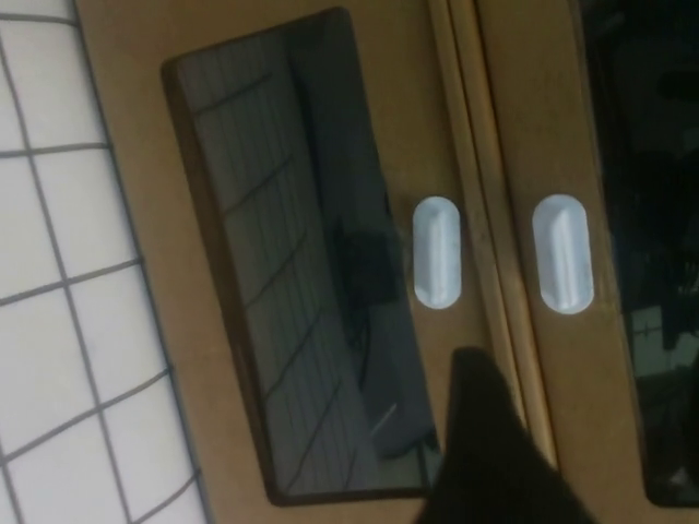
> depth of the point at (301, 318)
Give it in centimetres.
25.3
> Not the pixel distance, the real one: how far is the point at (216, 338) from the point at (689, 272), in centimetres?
17.1
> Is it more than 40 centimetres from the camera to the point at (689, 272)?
no
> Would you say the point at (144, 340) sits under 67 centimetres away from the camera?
yes
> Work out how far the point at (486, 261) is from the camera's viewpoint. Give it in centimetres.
22.5
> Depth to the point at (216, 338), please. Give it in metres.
0.265
